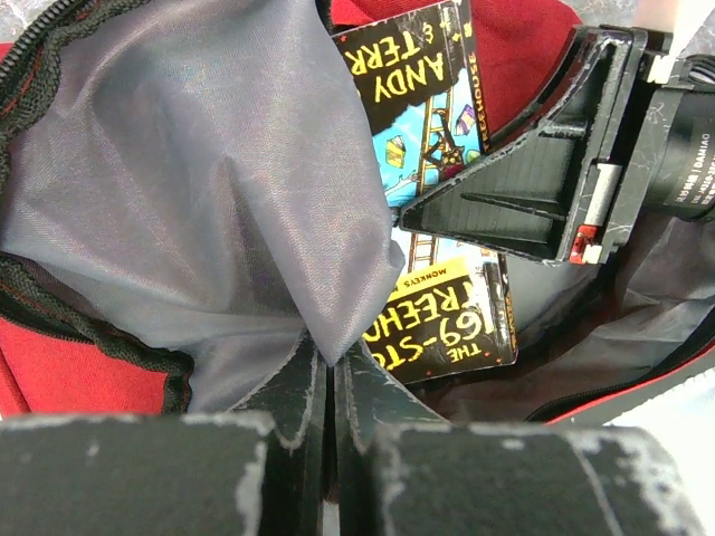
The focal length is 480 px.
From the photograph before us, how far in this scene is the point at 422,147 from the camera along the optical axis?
23.3 cm

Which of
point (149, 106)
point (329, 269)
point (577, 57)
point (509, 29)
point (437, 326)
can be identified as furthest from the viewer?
point (509, 29)

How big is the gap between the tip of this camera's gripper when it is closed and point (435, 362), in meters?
0.132

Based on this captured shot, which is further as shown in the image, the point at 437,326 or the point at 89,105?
the point at 437,326

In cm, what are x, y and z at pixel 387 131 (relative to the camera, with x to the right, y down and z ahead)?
(1.4, -6.4, 22.8)

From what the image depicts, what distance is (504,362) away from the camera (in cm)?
27.3

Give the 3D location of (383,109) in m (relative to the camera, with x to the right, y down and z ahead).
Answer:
(0.012, -0.073, 0.224)

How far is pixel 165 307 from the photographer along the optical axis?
0.149 metres

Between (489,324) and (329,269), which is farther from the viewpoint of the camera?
(489,324)

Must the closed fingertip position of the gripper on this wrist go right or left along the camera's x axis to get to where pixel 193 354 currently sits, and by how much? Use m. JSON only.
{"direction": "left", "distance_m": 0.047}

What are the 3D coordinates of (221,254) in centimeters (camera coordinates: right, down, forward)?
(-3.8, -0.4, 13.4)

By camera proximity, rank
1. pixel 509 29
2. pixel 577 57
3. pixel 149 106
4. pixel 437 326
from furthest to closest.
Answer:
1. pixel 509 29
2. pixel 437 326
3. pixel 577 57
4. pixel 149 106

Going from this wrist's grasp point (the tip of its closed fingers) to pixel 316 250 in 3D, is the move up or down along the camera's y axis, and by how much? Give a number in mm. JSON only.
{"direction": "up", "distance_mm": 23}

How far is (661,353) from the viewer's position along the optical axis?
0.910ft

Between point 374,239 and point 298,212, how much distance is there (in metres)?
0.019

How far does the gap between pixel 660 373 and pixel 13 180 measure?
12.06 inches

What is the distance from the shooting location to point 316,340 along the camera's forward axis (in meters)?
0.111

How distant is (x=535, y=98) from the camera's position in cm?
23.6

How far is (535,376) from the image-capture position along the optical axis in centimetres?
30.1

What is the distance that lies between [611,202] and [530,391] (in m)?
0.133

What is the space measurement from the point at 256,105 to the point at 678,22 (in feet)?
0.539

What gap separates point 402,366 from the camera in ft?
0.863

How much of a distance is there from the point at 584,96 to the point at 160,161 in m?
0.166

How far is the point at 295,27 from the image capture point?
129mm

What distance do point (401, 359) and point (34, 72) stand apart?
20.3 centimetres

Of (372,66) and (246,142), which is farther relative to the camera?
(372,66)

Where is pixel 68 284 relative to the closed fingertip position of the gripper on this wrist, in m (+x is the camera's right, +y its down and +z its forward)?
(-0.085, -0.014, 0.002)
